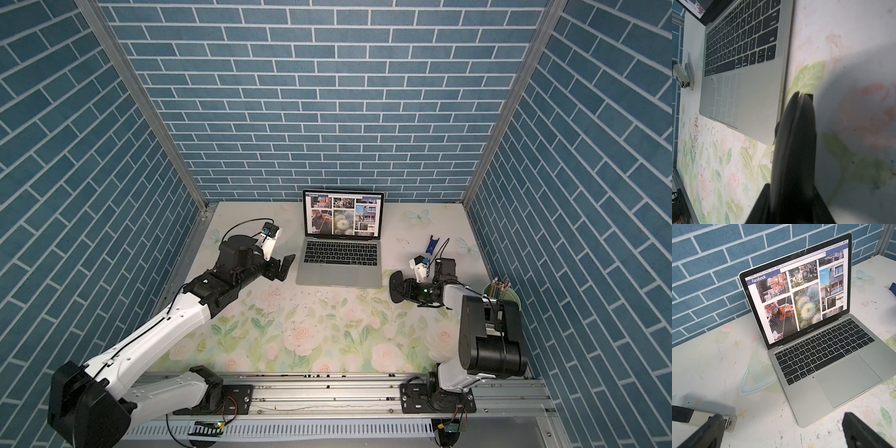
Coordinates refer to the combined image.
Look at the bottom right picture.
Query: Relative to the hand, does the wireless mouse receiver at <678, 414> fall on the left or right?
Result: left
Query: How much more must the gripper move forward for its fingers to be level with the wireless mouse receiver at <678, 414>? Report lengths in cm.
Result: approx. 12 cm
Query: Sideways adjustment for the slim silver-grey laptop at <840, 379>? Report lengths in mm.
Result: 145 mm right
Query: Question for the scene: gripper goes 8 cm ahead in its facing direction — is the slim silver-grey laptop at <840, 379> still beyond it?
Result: yes
